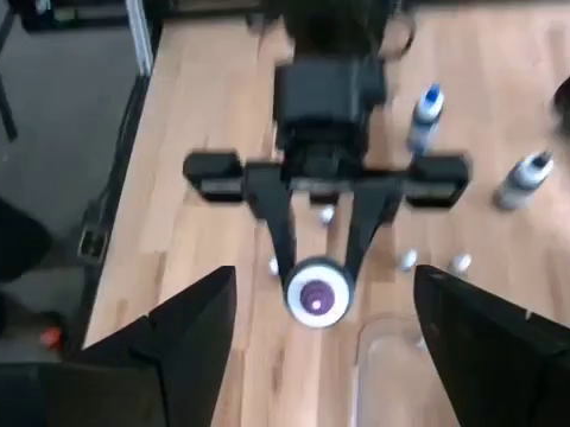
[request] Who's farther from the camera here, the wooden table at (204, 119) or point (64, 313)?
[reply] Point (64, 313)
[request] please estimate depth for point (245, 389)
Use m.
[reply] About 0.474 metres
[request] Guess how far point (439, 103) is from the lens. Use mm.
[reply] About 450 millimetres
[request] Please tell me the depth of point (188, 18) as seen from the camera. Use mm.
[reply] About 707 millimetres
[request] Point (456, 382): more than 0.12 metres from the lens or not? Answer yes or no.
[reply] No
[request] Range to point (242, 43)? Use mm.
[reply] About 662 millimetres
